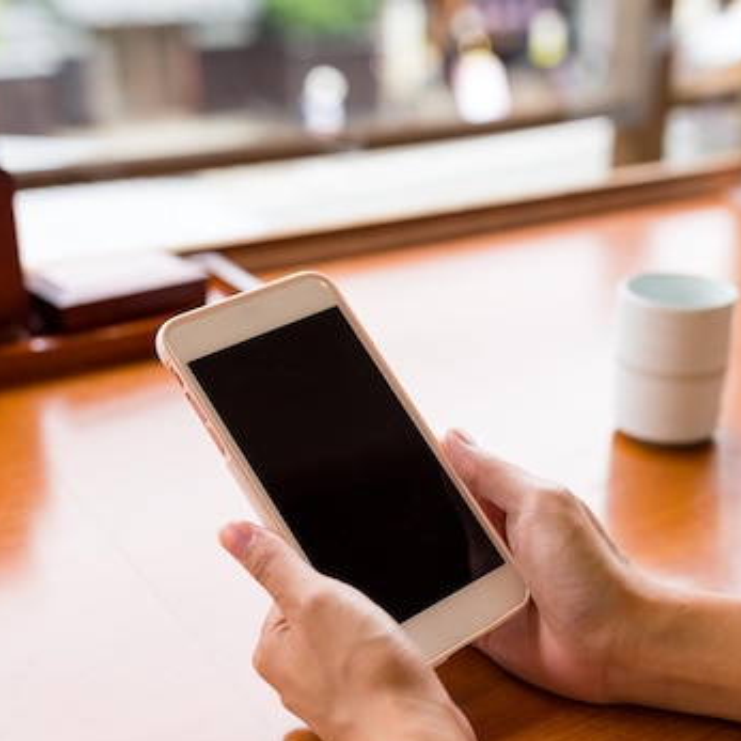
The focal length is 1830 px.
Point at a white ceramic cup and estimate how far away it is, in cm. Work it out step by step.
Location: (671, 355)
Opposite edges: (660, 443), (682, 274)
Size in the image = sqrt((682 - 660)**2 + (443 - 274)**2) = 170 px
Physical size ~ 8.2 cm
Distance = focal length * physical size / size in the image = 1830 * 8.2 / 170 = 88.3 cm
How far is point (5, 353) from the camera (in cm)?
93.9
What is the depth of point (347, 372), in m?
0.710
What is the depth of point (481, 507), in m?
0.722
